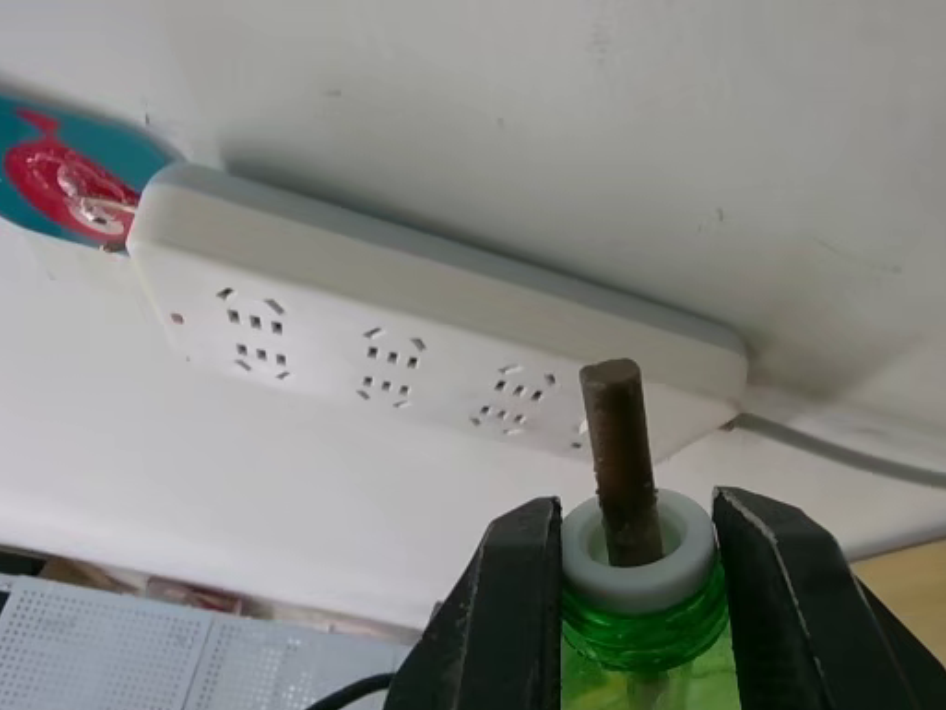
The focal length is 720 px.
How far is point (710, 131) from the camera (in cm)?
16.8
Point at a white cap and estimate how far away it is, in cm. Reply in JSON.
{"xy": [661, 585], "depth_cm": 8.6}
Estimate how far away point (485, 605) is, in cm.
7.1
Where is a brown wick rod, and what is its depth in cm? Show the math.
Position in the image: (611, 386)
Edges: (609, 362), (634, 565)
Size in the image = √((634 − 609)² + (565 − 362)²) = 205 px
Actual size ≈ 2.6 cm
Depth = focal length × actual size / size in the image = 720 × 2.6 / 205 = 9.1 cm
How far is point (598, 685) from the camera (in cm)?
9.3
